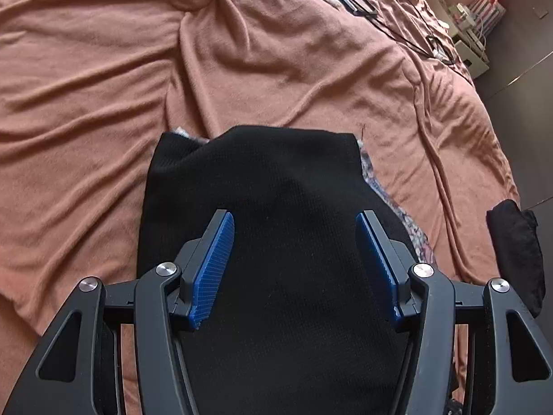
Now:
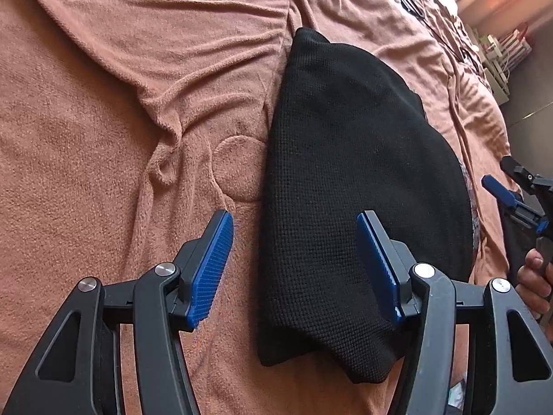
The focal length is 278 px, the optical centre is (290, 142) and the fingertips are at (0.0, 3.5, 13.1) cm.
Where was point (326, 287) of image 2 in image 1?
out of view
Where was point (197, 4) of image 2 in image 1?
[43, 141]
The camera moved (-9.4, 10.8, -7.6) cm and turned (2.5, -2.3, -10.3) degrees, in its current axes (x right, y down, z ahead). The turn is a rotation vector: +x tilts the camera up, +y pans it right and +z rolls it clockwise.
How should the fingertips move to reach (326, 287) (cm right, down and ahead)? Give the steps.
Match in image 1: out of view, so can't triangulate
Estimated depth ≈ 15.9 cm
Right of the camera ≈ 2.3 cm
Down from the camera ≈ 9.2 cm
From the fingertips = (right, down, depth) − fingertips = (2.3, 9.2, 15.9) − (0.0, 3.5, 13.1) = (2.3, 5.7, 2.8) cm
Between the fingers? no
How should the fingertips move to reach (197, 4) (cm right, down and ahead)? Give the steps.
Match in image 1: (43, 141)
Lens distortion: too large to triangulate
Estimated depth ≈ 23.9 cm
Right of the camera ≈ -9.1 cm
Down from the camera ≈ -13.7 cm
From the fingertips = (right, down, depth) − fingertips = (-9.1, -13.7, 23.9) − (0.0, 3.5, 13.1) = (-9.1, -17.2, 10.8) cm
Between the fingers? no
